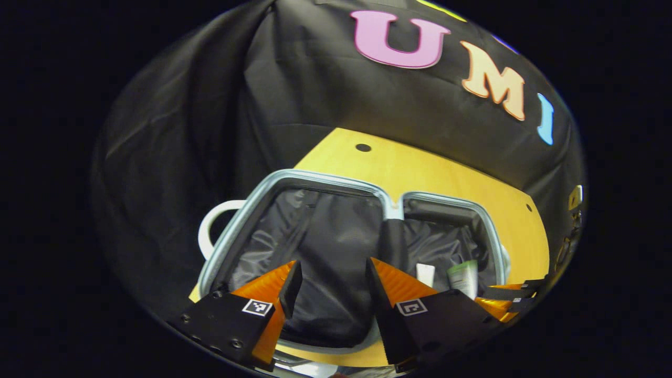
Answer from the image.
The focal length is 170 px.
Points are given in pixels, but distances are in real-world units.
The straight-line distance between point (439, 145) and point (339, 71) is 0.479 m.
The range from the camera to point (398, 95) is 0.447 m.
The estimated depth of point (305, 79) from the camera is 0.477 m.
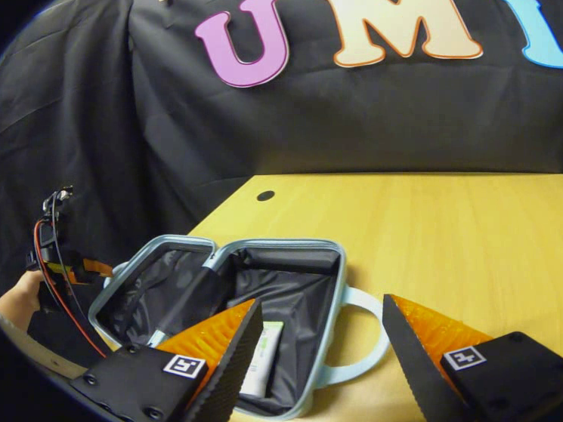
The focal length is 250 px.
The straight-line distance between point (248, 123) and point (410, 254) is 0.587 m.
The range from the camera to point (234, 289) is 0.405 m.
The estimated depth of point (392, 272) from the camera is 0.359 m.
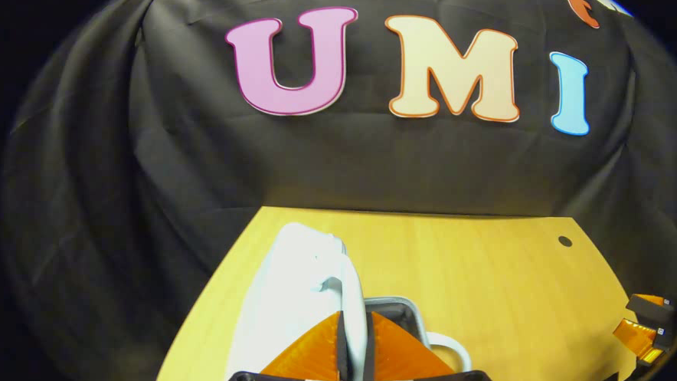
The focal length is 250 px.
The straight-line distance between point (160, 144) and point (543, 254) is 1.220 m.
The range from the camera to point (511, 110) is 0.483 m.
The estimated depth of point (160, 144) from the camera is 0.649 m.
